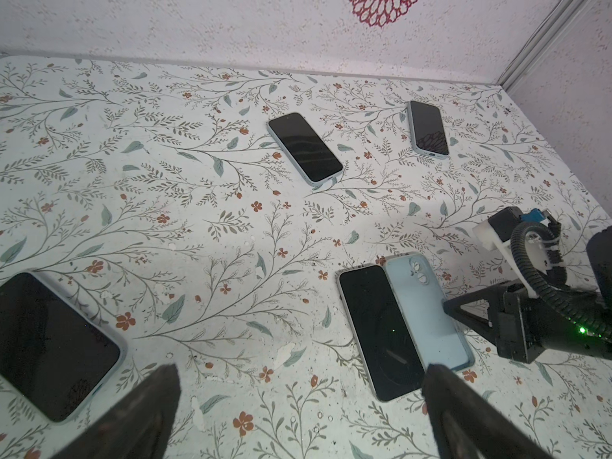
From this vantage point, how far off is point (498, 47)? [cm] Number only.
70.4
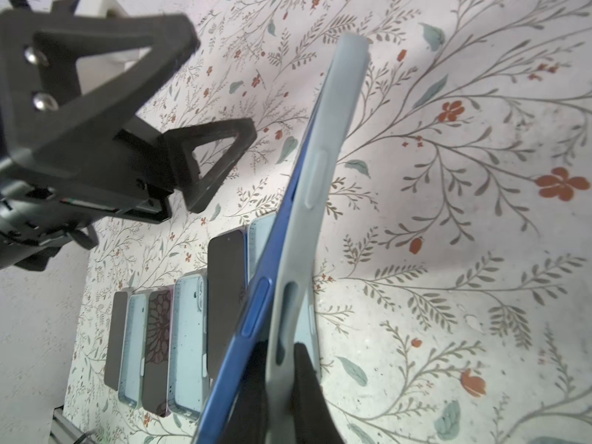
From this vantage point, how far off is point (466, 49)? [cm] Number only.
18.6
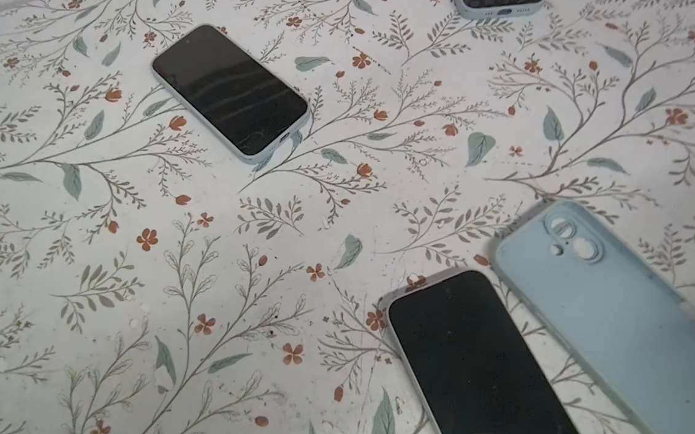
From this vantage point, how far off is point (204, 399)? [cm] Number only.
24.6
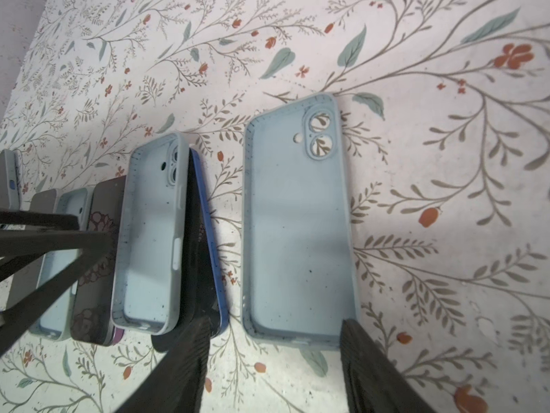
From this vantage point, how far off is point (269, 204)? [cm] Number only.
16.9
